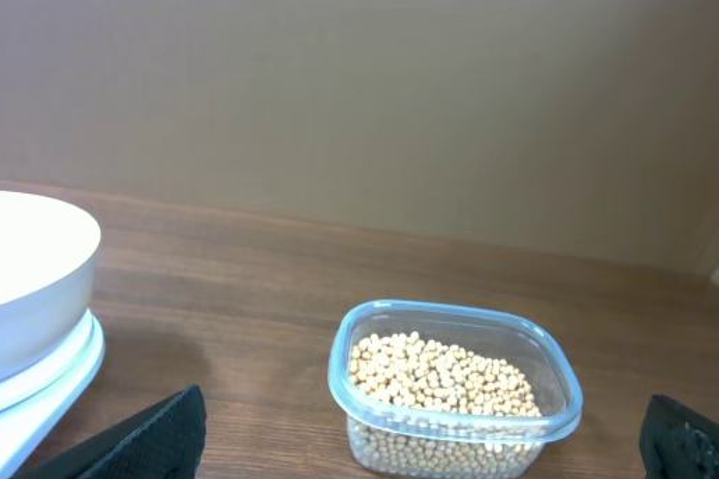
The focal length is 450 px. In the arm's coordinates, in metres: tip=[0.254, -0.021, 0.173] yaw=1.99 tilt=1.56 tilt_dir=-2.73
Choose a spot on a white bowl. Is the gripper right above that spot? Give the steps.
White bowl: at (41, 231)
Where the gripper would land: below the image
Error right in the image ≈ -0.263 m
Error up in the image ≈ 0.225 m
Image right, in the arm's axes = (cos(yaw), sin(yaw)) = (cos(1.99), sin(1.99)) = (-0.407, 0.913)
Image up, in the arm's axes = (-sin(yaw), cos(yaw)) = (-0.913, -0.407)
Move = error right * image right + error up * image up = -0.263 * (-0.407, 0.913) + 0.225 * (-0.913, -0.407) = (-0.098, -0.332) m
Target = tip + move = (0.254, -0.021) + (-0.098, -0.332) = (0.156, -0.353) m
Distance to move = sqrt((-0.098)^2 + (-0.332)^2) = 0.346 m
Lined up (within 0.02 m)? 0.346 >= 0.02, so no
